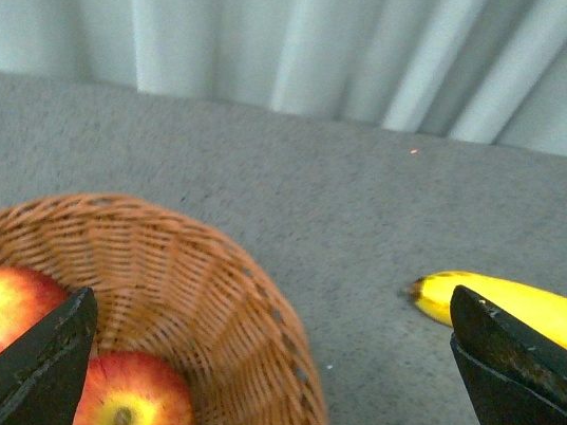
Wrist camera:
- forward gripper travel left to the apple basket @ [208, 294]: 110 mm
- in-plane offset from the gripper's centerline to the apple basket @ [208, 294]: 21 mm left, 99 mm down
